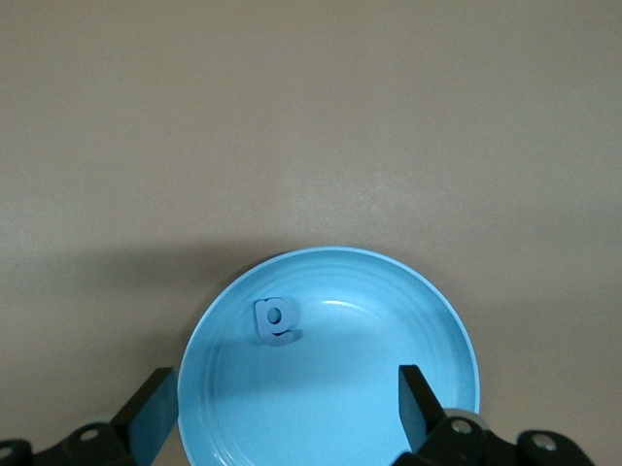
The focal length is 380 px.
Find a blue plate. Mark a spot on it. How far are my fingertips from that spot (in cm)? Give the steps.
Where the fingertips would meet: pixel (288, 371), depth ≈ 16.4 cm
Blue plate: pixel (288, 378), depth ≈ 26.0 cm
Forward = object depth - fingertip depth = 26.0 - 16.4 = 9.6 cm
Right of the fingertips ≈ -0.6 cm
Down from the fingertips ≈ 4.0 cm
Total distance = √(forward² + right² + down²) = √(9.6² + (-0.6)² + 4.0²) = 10.4 cm
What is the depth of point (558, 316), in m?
0.28
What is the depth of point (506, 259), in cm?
27.6
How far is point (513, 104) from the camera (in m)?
0.28
